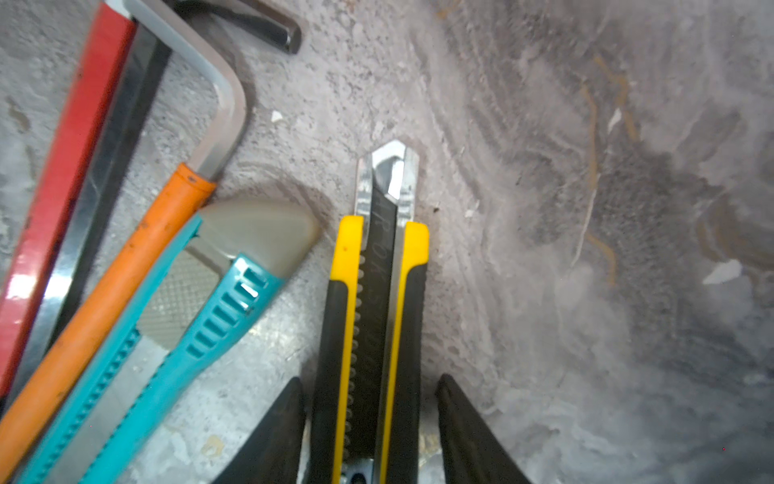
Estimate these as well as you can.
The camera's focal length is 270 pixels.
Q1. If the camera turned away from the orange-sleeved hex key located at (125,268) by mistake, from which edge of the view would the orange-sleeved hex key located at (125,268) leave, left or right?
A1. left

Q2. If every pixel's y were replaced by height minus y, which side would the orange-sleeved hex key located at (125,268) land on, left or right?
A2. left

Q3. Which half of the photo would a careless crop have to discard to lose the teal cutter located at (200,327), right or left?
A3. left

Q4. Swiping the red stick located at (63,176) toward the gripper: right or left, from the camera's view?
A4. right

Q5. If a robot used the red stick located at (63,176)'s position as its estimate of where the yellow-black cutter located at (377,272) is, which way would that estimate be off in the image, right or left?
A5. left

